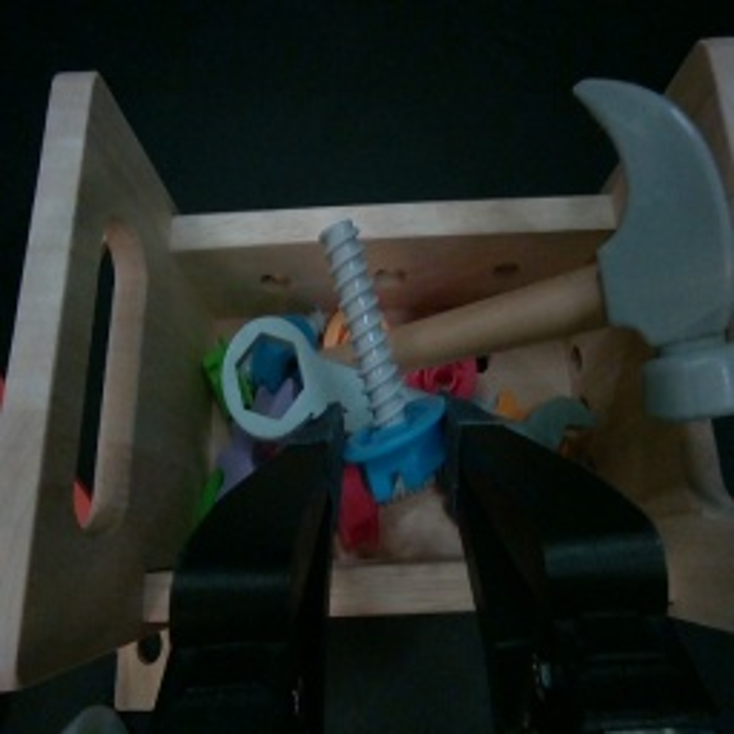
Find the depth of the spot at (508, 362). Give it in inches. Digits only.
9.3
